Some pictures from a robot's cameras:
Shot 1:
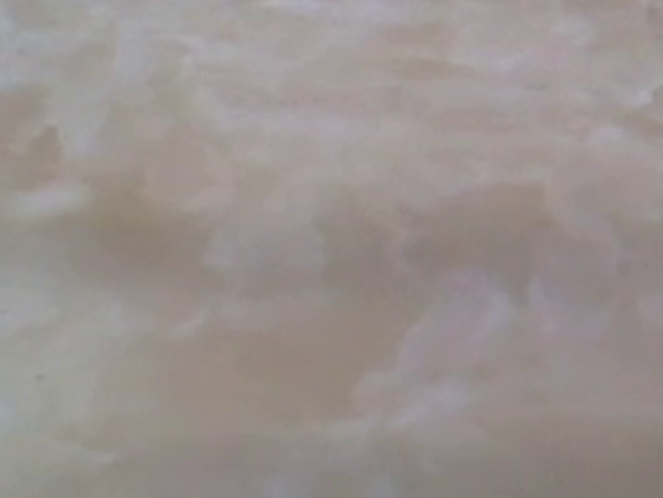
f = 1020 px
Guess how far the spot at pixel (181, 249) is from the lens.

243 mm

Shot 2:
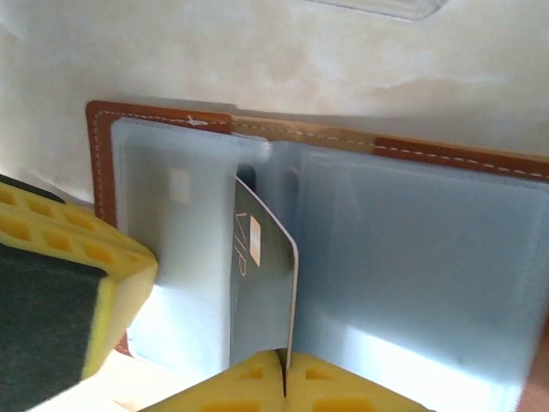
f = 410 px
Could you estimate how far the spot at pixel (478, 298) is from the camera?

97 mm

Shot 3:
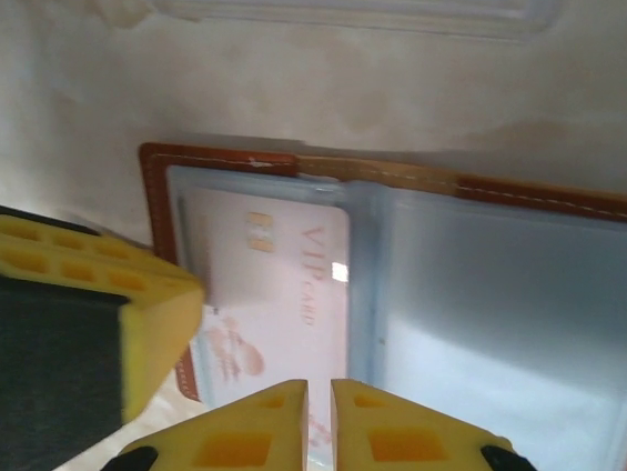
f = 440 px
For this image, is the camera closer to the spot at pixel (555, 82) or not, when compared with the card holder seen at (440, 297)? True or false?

true

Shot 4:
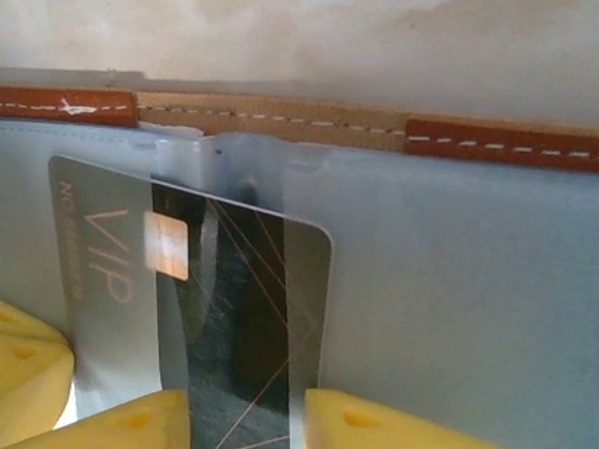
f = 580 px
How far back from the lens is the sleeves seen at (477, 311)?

79 mm

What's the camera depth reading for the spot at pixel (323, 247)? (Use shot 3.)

121 mm

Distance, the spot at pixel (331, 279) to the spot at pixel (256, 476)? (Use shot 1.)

50 mm

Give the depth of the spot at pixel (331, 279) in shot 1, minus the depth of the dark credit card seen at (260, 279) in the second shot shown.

124 mm

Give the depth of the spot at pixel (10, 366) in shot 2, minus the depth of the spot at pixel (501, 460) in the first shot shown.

-101 mm

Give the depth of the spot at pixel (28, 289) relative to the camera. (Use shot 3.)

88 mm

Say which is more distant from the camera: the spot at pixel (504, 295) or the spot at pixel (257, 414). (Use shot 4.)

the spot at pixel (257, 414)

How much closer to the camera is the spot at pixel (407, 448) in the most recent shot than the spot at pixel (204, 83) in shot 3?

55 mm

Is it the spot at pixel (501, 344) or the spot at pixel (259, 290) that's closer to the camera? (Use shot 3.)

the spot at pixel (501, 344)

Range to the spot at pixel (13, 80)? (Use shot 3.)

165 mm

